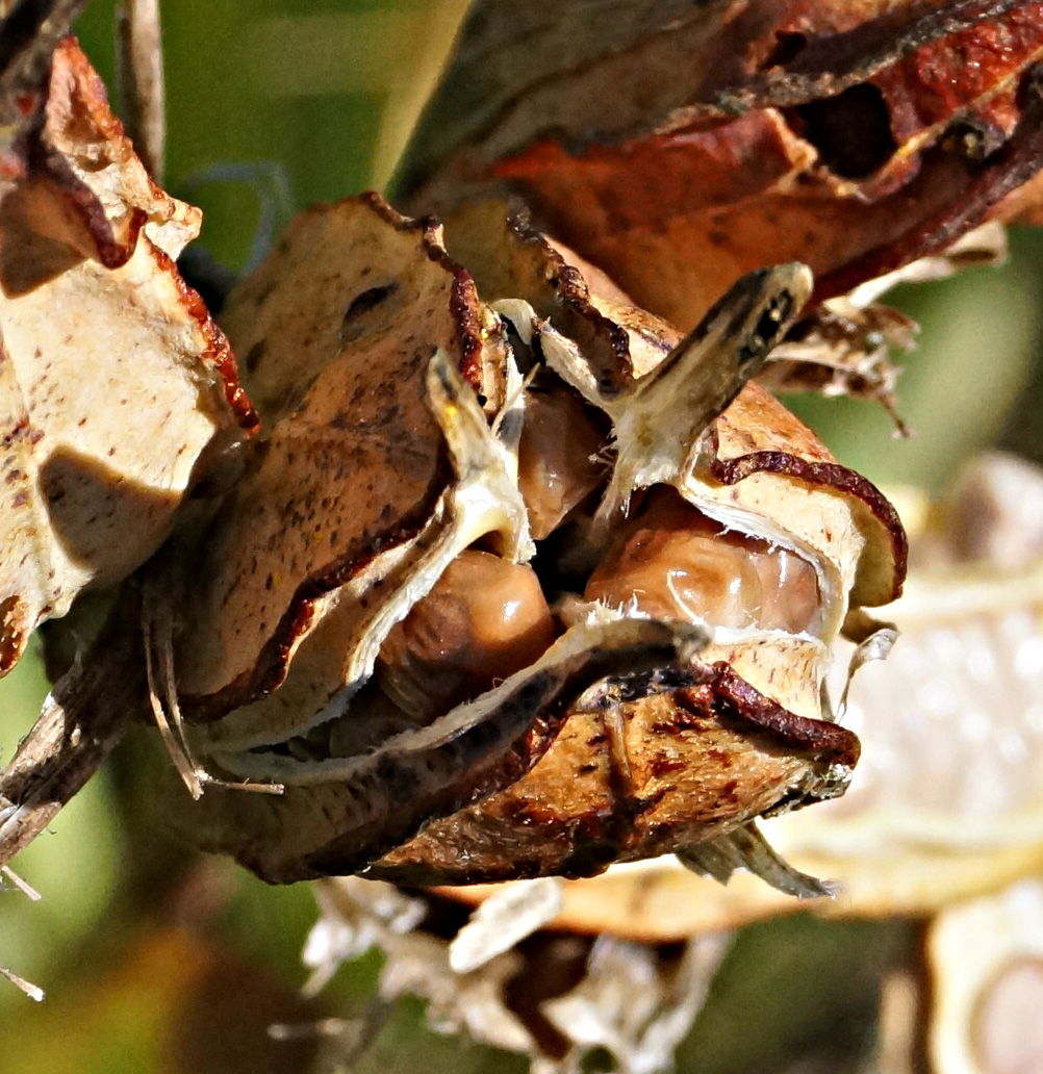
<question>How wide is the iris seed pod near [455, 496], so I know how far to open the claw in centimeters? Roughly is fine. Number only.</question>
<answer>2</answer>
